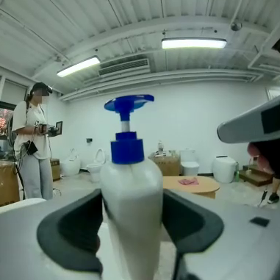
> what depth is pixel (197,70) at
217.0 centimeters
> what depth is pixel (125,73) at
240.9 centimeters
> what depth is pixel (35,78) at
196.9 centimeters
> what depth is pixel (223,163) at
193.7 centimeters
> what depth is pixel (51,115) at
280.2 centimeters
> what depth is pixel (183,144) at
261.2 centimeters
